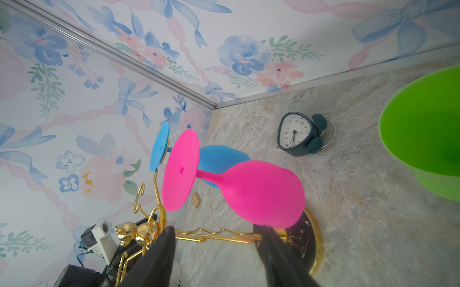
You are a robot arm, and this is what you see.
the dark alarm clock left-right relation to gripper: right
estimated depth of the dark alarm clock: 0.34 m
